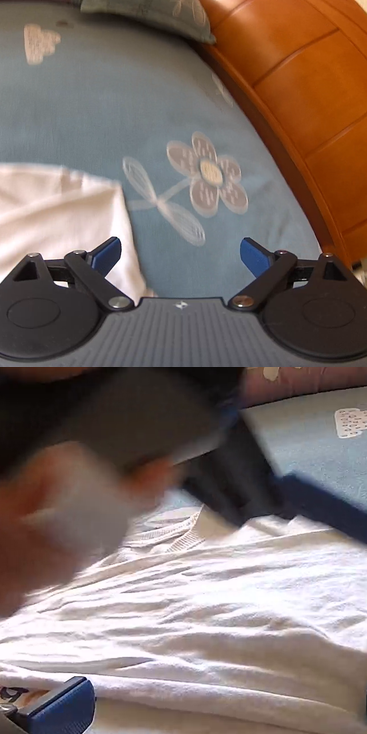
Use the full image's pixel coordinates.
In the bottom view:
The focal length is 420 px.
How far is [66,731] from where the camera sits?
0.113 metres

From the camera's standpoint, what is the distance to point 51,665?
0.721ft

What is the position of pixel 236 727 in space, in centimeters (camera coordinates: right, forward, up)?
(1.9, 14.9, -6.6)

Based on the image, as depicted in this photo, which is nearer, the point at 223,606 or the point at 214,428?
the point at 214,428

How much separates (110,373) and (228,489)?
0.078m

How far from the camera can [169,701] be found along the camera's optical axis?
0.550ft

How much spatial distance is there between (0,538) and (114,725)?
0.382 feet

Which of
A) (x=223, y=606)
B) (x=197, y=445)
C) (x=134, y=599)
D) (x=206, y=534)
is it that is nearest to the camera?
(x=197, y=445)

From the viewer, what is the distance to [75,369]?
3.51 inches

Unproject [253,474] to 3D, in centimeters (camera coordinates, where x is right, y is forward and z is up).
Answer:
(2.6, 15.9, 2.9)

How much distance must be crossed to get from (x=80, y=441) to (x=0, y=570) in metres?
0.035

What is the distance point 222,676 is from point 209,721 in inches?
0.75

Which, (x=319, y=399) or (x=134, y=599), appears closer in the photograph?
(x=134, y=599)

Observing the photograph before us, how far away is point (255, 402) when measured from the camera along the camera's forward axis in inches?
29.27

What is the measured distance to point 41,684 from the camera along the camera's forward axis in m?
0.209

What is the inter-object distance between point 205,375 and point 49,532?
0.055m

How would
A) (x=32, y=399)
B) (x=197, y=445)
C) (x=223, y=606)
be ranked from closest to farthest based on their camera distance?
(x=32, y=399) → (x=197, y=445) → (x=223, y=606)

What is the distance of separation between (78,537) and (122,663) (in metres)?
0.121

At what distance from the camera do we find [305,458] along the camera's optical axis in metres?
0.393

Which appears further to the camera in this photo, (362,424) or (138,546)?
(362,424)

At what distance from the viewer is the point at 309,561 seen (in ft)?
0.739

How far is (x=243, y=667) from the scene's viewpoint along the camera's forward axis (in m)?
0.164

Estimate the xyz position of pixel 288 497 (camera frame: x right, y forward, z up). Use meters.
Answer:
(0.042, 0.169, 0.022)
